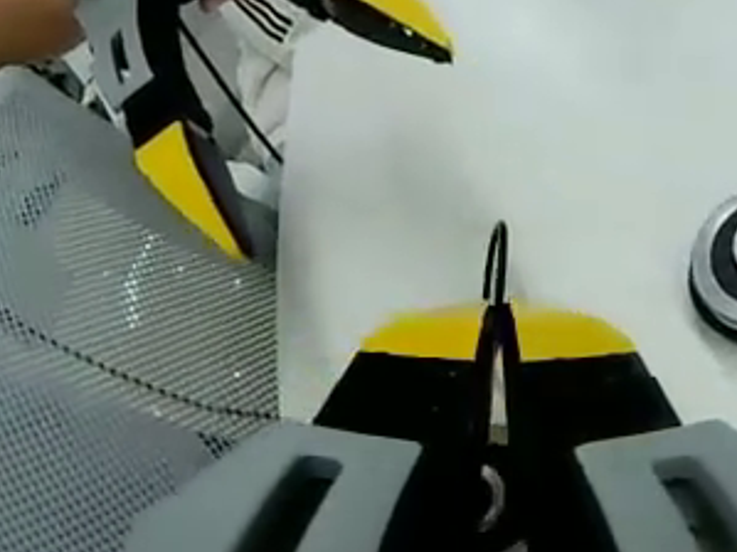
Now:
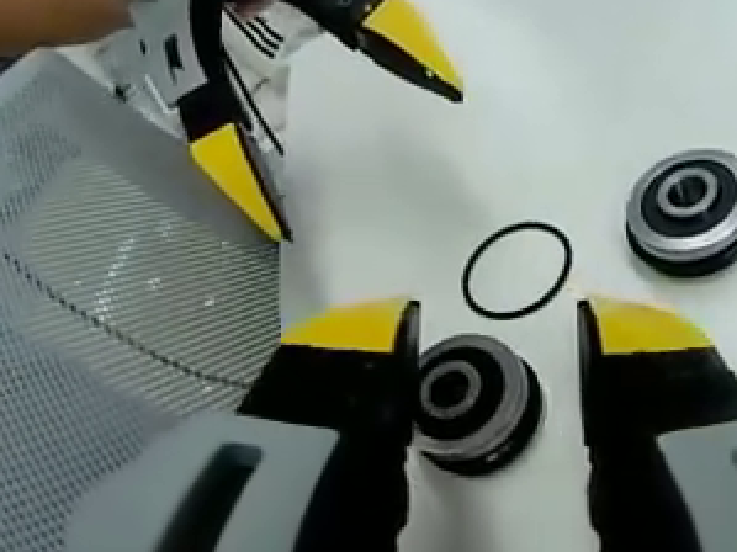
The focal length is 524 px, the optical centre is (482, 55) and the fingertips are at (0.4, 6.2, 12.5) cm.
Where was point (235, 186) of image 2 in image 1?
[183, 195]
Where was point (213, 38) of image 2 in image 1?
[167, 30]
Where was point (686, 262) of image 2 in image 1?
out of view
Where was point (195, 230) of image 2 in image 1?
[183, 255]
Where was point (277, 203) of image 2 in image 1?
[234, 213]
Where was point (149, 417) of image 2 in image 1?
[150, 454]
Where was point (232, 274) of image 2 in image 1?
[227, 303]
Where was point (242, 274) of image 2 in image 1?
[238, 303]
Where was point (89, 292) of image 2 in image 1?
[80, 330]
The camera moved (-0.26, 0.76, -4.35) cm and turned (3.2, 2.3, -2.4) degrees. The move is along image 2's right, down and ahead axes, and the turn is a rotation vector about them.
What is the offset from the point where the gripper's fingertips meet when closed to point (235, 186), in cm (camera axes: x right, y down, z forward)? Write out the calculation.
In image 1: (183, 195)
Lens distortion: too large to triangulate
Estimated depth: about 16.5 cm
Right of the camera: about -8.7 cm
Down from the camera: about 4.6 cm
From the fingertips = (right, down, depth) - fingertips = (-8.7, 4.6, 16.5) - (0.4, 6.2, 12.5) = (-9.1, -1.6, 4.0) cm
Would the fingertips close on that exact spot? no
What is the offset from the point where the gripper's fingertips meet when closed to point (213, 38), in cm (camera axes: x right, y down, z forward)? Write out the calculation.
In image 1: (167, 30)
Lens distortion: too large to triangulate
Estimated depth: about 20.8 cm
Right of the camera: about -11.8 cm
Down from the camera: about -0.8 cm
From the fingertips = (right, down, depth) - fingertips = (-11.8, -0.8, 20.8) - (0.4, 6.2, 12.5) = (-12.2, -7.0, 8.3) cm
Would the fingertips close on that exact spot? no
